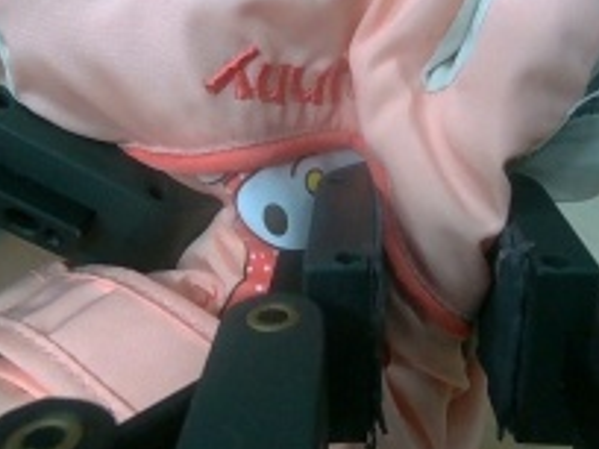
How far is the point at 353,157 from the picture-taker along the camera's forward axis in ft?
0.31

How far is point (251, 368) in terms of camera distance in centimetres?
6.2

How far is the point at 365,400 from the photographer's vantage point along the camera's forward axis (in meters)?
0.08

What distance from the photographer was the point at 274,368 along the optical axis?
6.2cm

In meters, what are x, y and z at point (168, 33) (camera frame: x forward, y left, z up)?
(0.084, 0.017, 0.025)

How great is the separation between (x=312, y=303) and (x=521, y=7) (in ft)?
0.14

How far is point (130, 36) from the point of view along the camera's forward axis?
0.09m

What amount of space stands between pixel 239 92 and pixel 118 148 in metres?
0.02

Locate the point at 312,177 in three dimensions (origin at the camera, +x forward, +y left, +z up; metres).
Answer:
(0.096, -0.002, 0.007)

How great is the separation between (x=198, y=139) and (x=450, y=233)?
1.52 inches

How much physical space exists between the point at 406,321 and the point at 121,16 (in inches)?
2.24

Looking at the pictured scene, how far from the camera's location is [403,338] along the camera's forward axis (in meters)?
0.09

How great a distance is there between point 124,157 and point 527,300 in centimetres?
5.9

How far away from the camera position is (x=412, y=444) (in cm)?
9.1

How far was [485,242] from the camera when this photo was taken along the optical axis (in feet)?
0.28

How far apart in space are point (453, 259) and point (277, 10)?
0.04 meters

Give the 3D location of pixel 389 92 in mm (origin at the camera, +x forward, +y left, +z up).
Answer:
(85, -12, 18)

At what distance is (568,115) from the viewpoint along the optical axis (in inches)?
3.28
